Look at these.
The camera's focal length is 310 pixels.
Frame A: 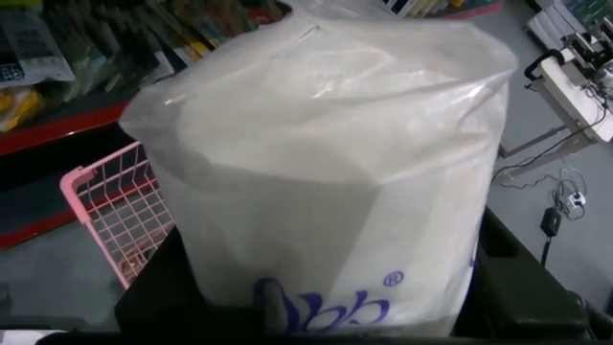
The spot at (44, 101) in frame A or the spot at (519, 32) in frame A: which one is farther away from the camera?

the spot at (519, 32) in frame A

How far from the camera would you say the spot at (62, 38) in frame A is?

67.8 centimetres

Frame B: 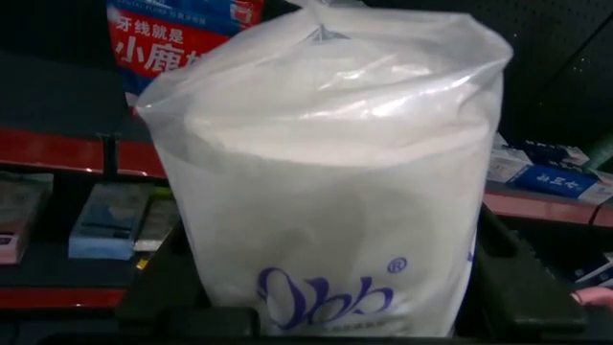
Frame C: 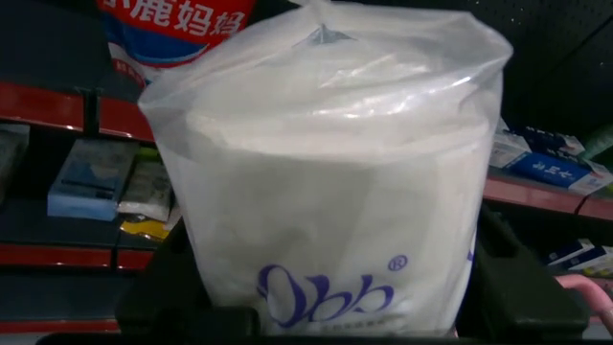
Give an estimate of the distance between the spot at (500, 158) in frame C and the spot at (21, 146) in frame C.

93.2 centimetres

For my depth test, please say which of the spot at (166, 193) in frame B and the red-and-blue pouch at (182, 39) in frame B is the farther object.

the spot at (166, 193) in frame B

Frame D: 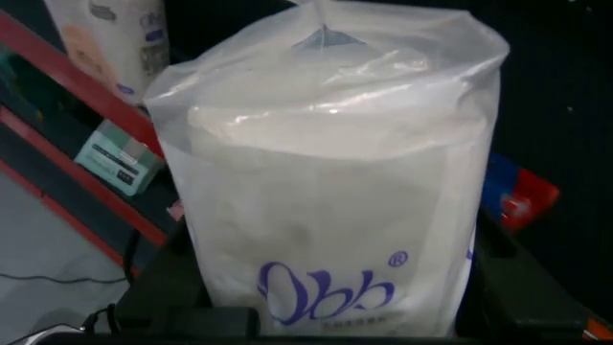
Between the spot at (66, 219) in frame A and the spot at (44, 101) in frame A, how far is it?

49.8 centimetres

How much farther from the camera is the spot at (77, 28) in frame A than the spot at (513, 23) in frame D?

30.1 centimetres

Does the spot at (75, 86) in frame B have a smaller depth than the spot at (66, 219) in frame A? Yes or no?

yes

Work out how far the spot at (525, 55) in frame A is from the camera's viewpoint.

273.3 centimetres

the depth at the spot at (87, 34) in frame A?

72.2 centimetres

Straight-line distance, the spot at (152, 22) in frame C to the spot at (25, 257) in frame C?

57.3 centimetres

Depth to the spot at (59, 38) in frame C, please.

37.4 centimetres

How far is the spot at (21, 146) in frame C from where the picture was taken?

66.1 centimetres

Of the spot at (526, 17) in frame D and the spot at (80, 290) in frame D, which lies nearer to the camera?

the spot at (526, 17) in frame D

